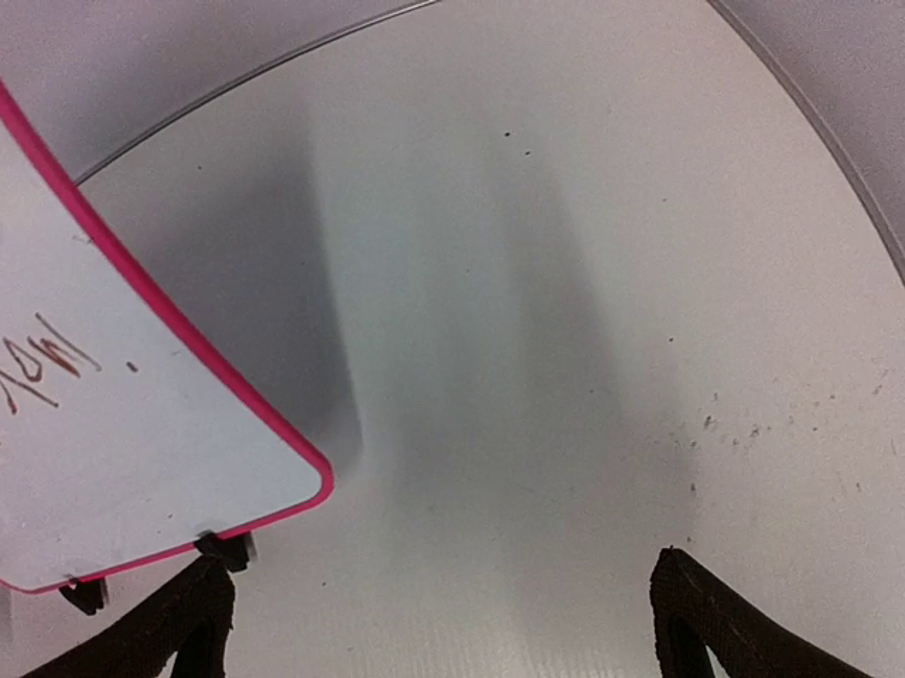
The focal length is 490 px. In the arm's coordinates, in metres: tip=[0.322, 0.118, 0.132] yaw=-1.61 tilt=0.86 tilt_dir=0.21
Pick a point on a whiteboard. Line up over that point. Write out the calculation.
Whiteboard: pixel (139, 445)
Spot straight below the gripper: (525, 543)
Gap right in the picture ≈ -0.152 m
Gap up in the picture ≈ 0.037 m
Picture right, in the arm's axes = (cos(yaw), sin(yaw)) = (cos(-1.61), sin(-1.61)) = (-0.039, -0.999)
Picture up, in the arm's axes = (-sin(yaw), cos(yaw)) = (0.999, -0.039)
Move = gap right × picture right + gap up × picture up = -0.152 × (-0.039, -0.999) + 0.037 × (0.999, -0.039) = (0.043, 0.150) m
New position = tip + move = (0.322, 0.118) + (0.043, 0.150) = (0.365, 0.268) m
Distance to move = √(0.043² + 0.150²) = 0.156 m
Lined up to begin with (within 0.02 m)? 0.156 ≥ 0.02, so no
